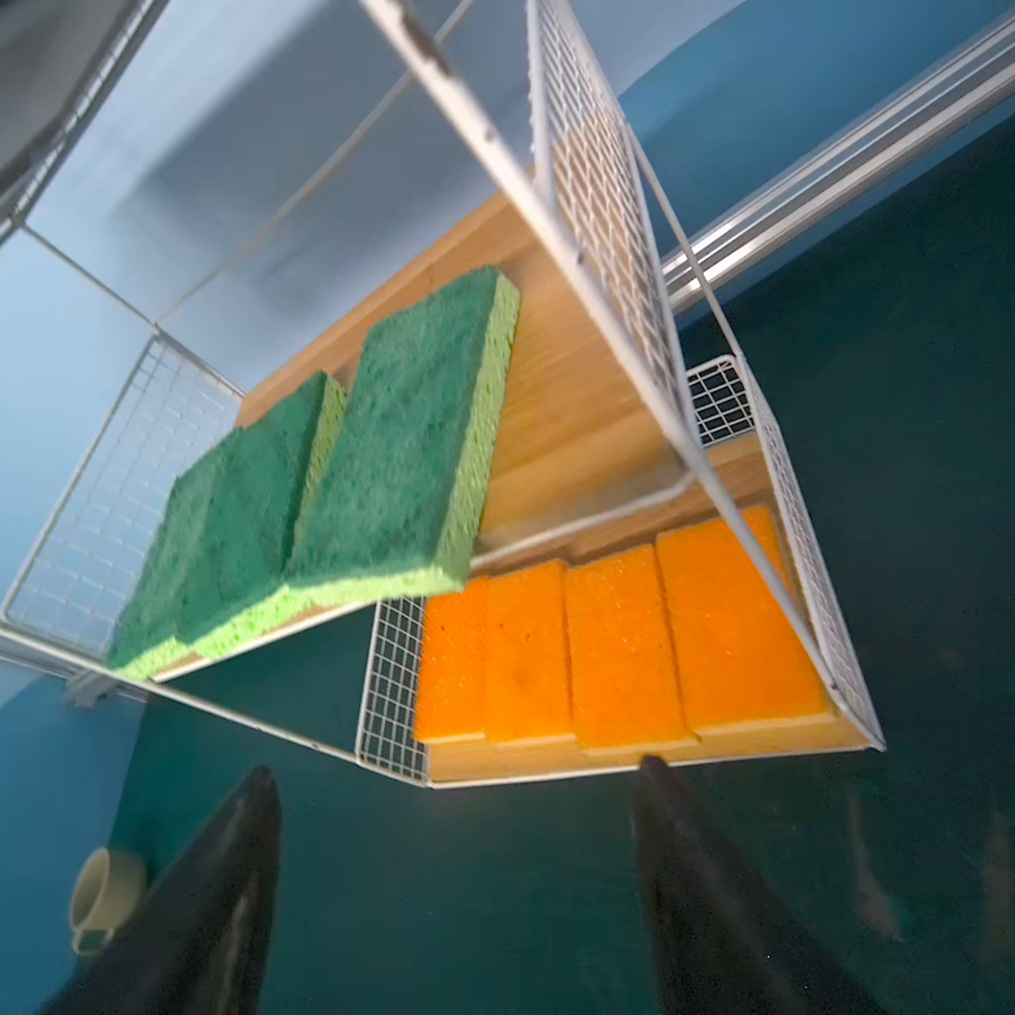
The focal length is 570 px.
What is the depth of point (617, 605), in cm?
38.5
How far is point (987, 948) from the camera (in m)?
0.235
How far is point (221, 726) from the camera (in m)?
0.681
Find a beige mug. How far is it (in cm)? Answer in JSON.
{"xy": [109, 886], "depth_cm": 59.3}
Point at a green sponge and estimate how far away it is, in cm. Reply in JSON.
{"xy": [391, 530], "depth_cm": 18.4}
